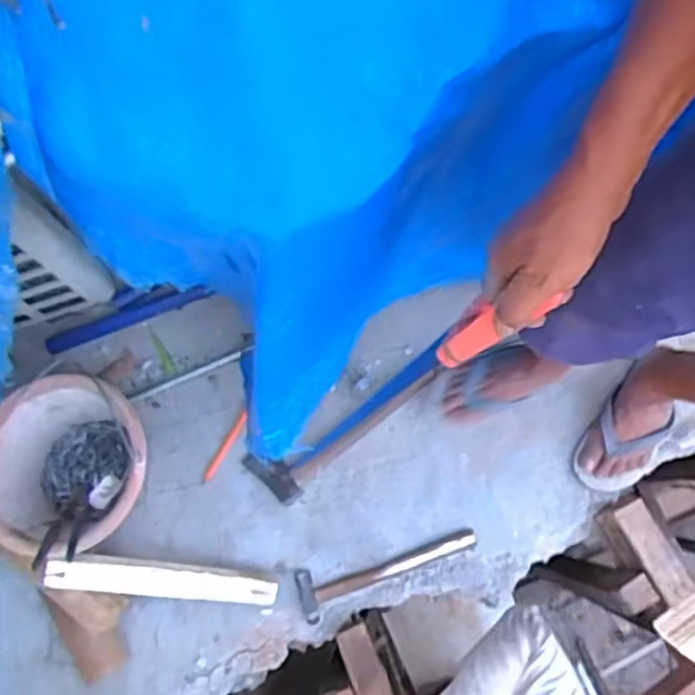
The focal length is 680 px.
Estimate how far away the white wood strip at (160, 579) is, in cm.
100.4
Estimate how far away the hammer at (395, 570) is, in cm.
106.7
